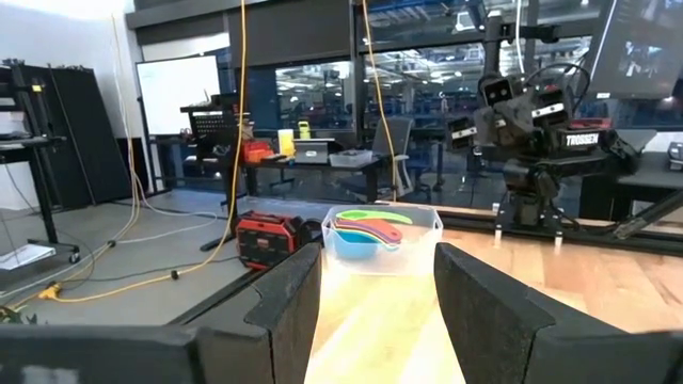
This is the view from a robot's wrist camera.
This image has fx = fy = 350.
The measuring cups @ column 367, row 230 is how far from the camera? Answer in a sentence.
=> The measuring cups @ column 367, row 230 sits 58.7 cm from the camera.
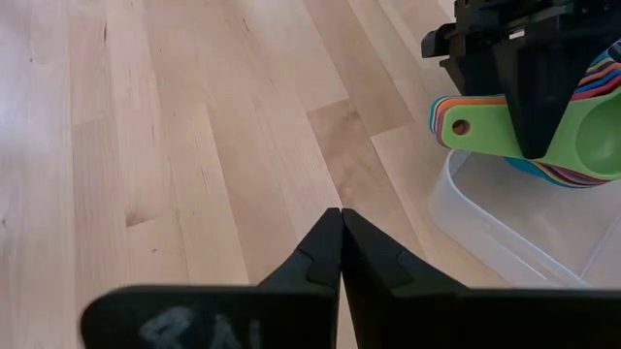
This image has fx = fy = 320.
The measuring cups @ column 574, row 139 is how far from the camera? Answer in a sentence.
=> The measuring cups @ column 574, row 139 sits 18.5 cm from the camera.
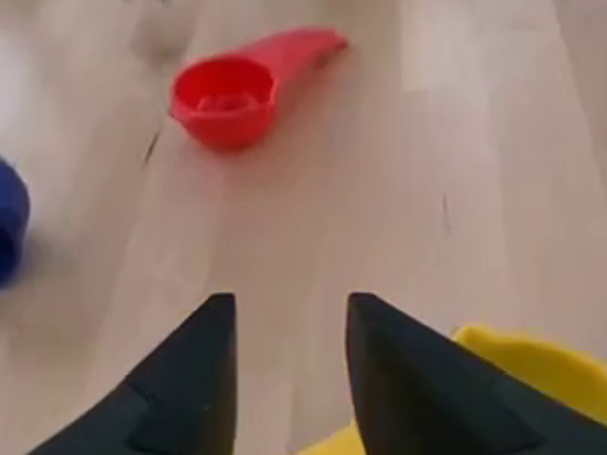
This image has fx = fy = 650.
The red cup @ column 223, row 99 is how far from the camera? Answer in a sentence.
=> The red cup @ column 223, row 99 sits 37.8 cm from the camera.
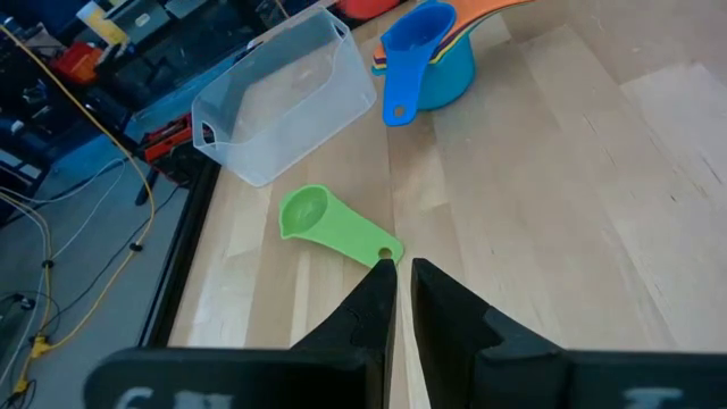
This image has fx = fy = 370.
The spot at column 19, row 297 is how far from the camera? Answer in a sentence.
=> The spot at column 19, row 297 sits 262.0 cm from the camera.
